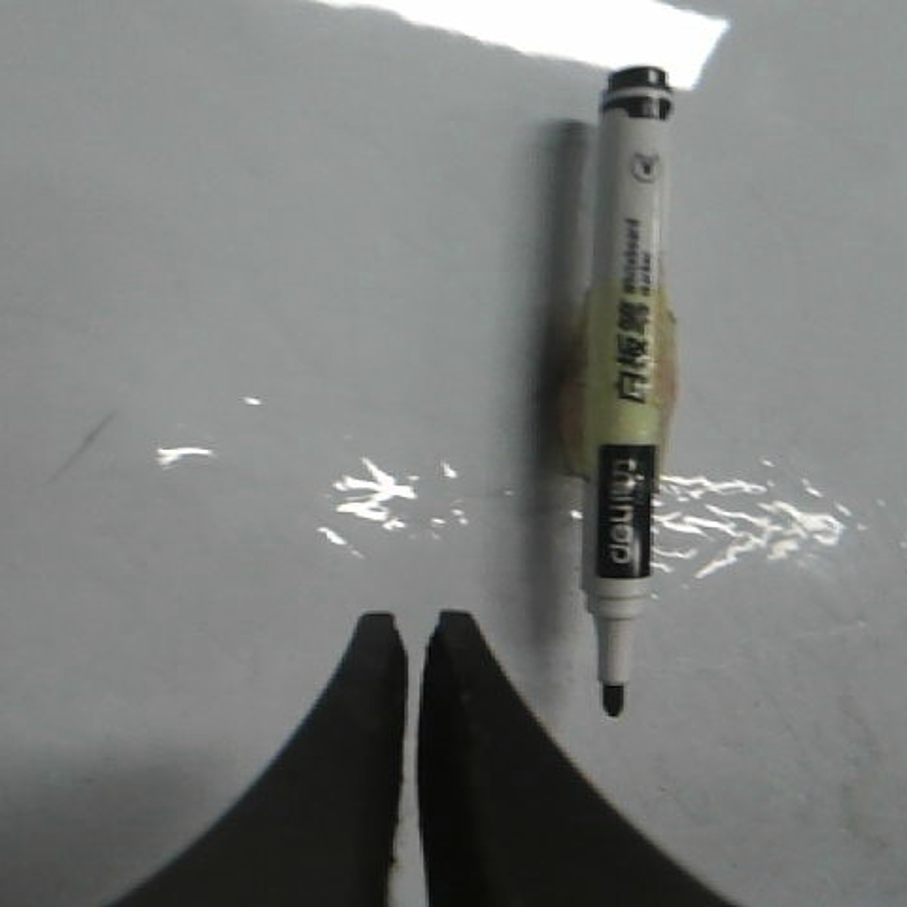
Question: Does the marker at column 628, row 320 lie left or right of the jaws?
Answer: My answer: right.

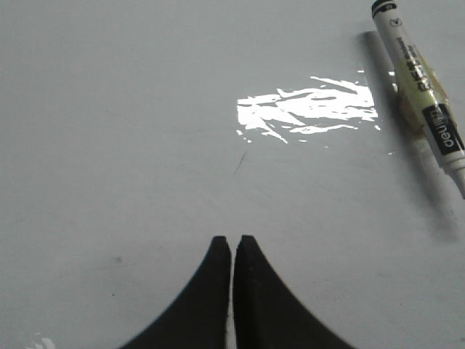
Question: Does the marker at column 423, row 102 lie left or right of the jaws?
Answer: My answer: right.

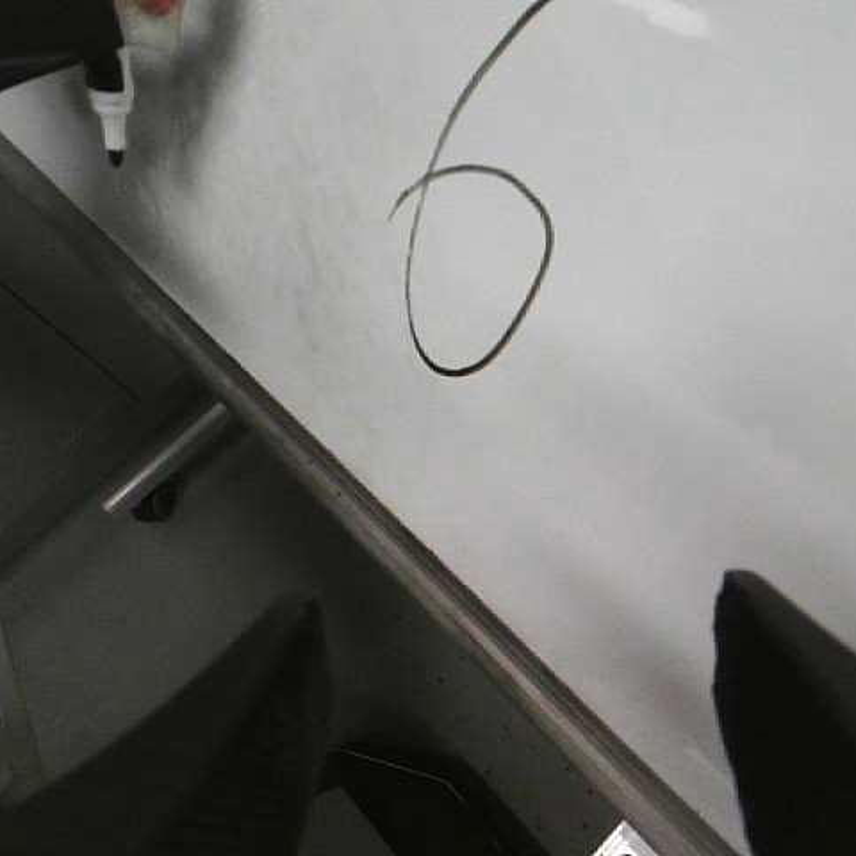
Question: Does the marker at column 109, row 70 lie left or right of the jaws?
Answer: My answer: left.

